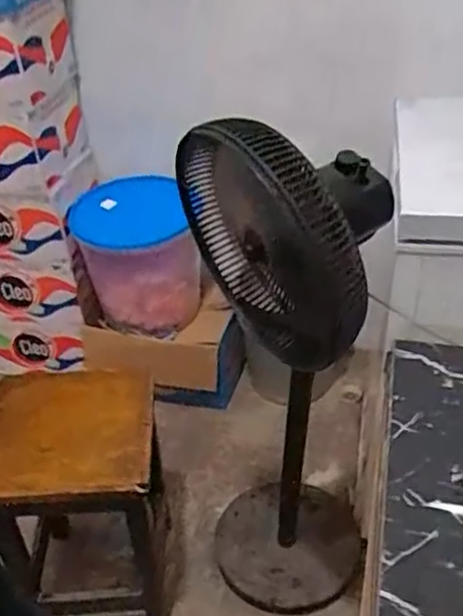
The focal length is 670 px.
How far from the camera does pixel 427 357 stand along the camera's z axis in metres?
0.863

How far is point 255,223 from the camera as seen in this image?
827 millimetres

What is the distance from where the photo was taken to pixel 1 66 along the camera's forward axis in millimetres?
1384

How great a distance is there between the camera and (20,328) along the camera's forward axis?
1815mm

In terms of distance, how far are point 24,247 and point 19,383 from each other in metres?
0.455

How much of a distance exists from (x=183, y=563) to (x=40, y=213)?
872 millimetres

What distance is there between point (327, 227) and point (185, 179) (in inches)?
9.88

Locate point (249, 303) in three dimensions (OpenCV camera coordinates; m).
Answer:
(0.026, -0.006, 1.015)

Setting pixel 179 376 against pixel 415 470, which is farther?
pixel 179 376

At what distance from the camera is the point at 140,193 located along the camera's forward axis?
5.431ft

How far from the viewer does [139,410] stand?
1206mm

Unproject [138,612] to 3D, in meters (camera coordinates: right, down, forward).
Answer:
(-0.194, 0.636, 1.366)

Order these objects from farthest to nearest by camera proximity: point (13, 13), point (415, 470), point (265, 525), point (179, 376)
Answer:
1. point (179, 376)
2. point (265, 525)
3. point (13, 13)
4. point (415, 470)

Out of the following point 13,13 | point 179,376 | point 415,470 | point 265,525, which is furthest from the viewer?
point 179,376

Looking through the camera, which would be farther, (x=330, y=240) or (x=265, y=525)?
(x=265, y=525)

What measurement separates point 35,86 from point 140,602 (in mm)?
1106

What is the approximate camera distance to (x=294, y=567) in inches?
57.20

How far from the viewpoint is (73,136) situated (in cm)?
158.7

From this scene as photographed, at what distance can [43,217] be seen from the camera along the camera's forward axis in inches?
62.65

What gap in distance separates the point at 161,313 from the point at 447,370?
3.328ft

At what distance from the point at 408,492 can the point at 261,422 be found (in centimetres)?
107.7

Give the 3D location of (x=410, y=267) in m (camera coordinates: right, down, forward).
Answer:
(0.279, -0.063, 1.063)

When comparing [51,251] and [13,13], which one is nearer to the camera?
[13,13]
